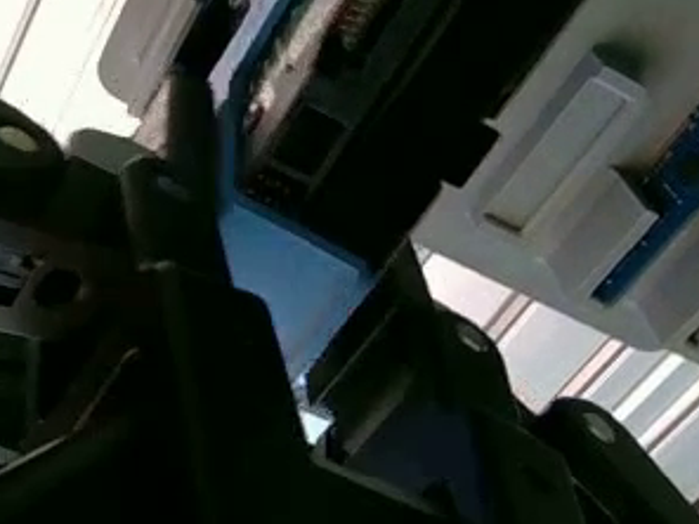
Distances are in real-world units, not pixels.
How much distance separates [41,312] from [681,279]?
237 mm

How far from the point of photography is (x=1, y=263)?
3.90 inches

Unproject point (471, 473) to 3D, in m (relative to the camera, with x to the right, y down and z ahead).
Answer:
(0.012, 0.021, 0.097)

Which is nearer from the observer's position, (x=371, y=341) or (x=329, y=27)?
(x=329, y=27)

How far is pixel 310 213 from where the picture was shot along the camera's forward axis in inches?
4.54

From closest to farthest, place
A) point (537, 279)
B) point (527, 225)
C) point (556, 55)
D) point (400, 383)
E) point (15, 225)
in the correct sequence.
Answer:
point (15, 225)
point (400, 383)
point (556, 55)
point (527, 225)
point (537, 279)

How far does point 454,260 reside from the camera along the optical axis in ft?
0.984

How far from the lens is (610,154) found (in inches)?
11.26

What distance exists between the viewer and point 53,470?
0.074m

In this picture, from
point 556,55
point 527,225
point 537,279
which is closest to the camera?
point 556,55

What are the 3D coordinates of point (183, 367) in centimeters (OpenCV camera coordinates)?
(-1.5, 0.9, 8.2)

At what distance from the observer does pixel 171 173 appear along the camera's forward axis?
0.113m

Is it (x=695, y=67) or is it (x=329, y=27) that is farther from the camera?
(x=695, y=67)

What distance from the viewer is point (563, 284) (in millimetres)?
289

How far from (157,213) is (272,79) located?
0.026 m

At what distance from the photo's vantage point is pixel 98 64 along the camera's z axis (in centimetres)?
25.1

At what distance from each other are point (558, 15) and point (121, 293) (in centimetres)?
5.6

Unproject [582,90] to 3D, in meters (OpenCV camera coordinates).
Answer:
(0.061, -0.046, 0.263)

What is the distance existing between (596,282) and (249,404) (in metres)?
0.214

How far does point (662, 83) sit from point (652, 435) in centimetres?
14.1

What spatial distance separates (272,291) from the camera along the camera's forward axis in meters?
0.119

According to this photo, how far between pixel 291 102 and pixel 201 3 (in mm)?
133

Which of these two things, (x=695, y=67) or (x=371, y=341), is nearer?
(x=371, y=341)
